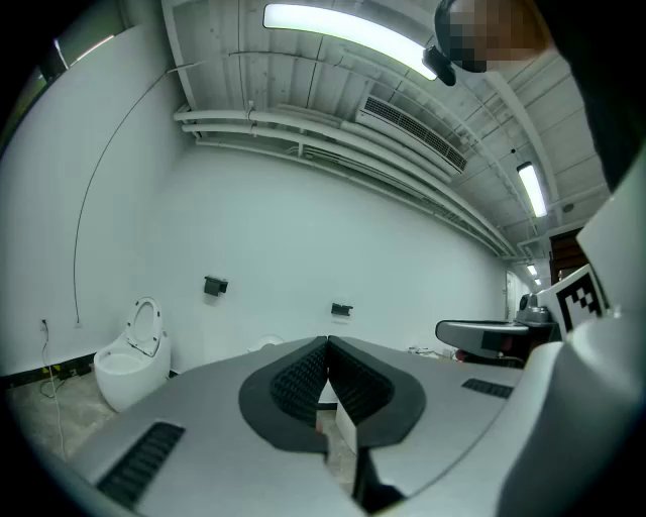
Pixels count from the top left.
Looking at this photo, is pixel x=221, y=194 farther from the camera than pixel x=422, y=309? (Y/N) N
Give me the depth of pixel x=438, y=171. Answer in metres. 1.3 metres
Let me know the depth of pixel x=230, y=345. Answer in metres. 1.1 metres
